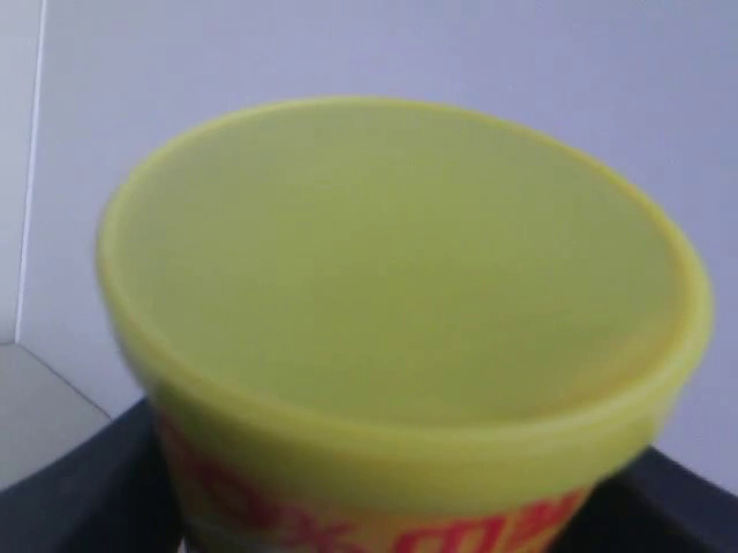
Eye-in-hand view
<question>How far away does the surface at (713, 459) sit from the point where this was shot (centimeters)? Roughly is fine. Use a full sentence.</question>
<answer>The camera is separated from the surface at (713, 459) by 29 centimeters.</answer>
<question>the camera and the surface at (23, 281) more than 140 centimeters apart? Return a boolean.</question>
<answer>false</answer>
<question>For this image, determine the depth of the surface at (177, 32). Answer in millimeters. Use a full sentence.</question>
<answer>The camera is separated from the surface at (177, 32) by 476 millimeters.</answer>
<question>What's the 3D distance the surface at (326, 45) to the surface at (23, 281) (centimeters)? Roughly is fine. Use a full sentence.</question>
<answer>The surface at (326, 45) and the surface at (23, 281) sit about 47 centimeters from each other.</answer>
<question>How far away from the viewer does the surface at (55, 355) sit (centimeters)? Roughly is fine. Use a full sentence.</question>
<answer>The distance between the lens and the surface at (55, 355) is 63 centimeters.</answer>
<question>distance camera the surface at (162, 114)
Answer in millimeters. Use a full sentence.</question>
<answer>Along the camera's viewing axis, the surface at (162, 114) is 494 millimeters out.</answer>
